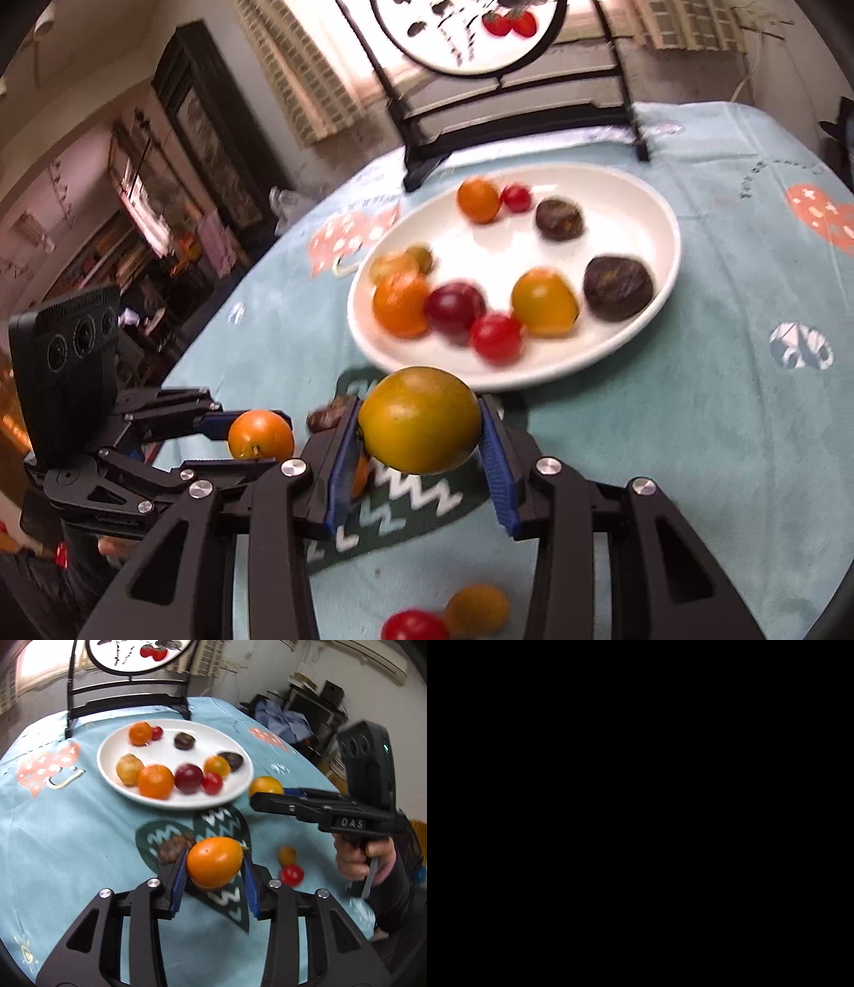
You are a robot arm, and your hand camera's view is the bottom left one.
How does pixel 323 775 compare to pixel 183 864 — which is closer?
pixel 183 864

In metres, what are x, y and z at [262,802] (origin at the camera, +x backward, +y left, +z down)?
(-0.145, -0.044, -0.010)

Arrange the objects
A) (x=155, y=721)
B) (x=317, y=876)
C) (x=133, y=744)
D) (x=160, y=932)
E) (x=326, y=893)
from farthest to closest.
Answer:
(x=155, y=721) → (x=133, y=744) → (x=317, y=876) → (x=160, y=932) → (x=326, y=893)

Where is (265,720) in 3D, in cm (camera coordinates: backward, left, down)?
(-101.1, -37.1, -66.5)

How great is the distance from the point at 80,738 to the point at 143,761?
0.187 metres

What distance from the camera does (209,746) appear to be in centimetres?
32.3

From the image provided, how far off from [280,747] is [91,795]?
1.569 ft

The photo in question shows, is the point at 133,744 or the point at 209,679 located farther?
the point at 209,679

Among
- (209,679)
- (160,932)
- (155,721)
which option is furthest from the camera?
(209,679)

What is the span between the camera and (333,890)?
183 mm

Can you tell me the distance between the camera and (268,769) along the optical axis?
12.91 inches

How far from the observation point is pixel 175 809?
205 mm

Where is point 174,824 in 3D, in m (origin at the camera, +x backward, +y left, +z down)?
(-0.194, 0.046, 0.014)

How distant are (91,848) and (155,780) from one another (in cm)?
10.7

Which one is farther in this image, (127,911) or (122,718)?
(122,718)

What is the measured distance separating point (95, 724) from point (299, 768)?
0.553 metres

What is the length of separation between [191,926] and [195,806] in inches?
4.84

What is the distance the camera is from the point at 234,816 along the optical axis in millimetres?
229

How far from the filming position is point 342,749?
14.8cm

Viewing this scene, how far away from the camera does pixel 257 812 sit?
0.247 metres

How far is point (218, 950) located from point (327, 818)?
5.85 inches

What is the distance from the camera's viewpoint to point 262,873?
0.291 feet

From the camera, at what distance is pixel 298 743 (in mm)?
911
